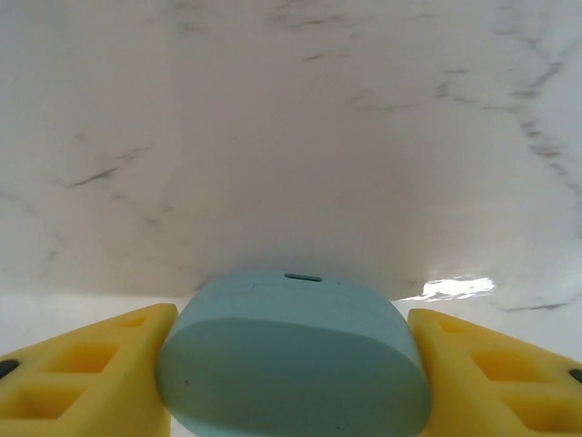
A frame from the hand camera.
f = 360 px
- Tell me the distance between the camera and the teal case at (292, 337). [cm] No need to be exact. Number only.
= 7
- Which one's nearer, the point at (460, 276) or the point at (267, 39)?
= point at (267, 39)
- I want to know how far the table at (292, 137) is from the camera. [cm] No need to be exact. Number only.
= 9
